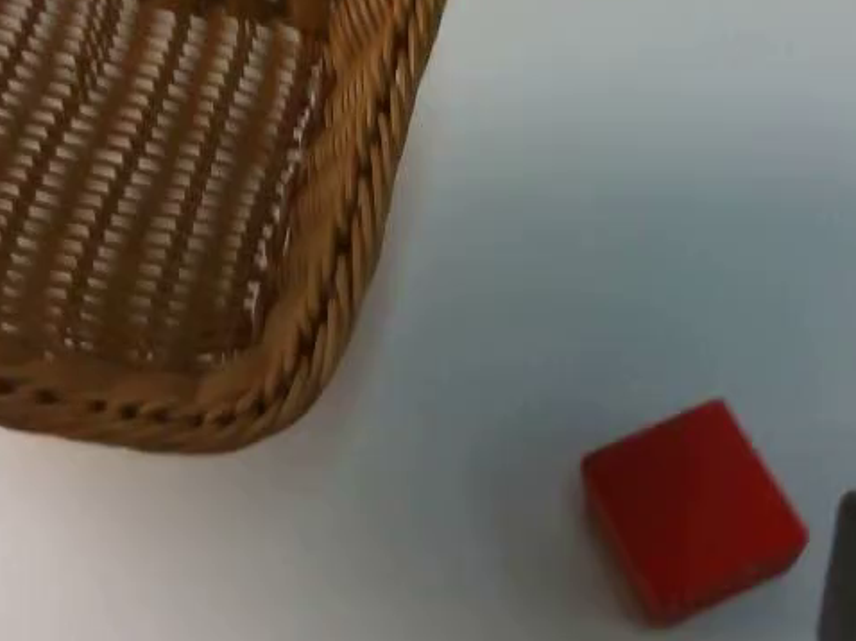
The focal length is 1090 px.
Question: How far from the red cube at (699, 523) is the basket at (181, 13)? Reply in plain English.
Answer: About 311 millimeters apart.

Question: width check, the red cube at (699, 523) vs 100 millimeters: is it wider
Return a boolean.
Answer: false

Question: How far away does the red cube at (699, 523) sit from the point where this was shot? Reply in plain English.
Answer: Roughly 327 millimeters.

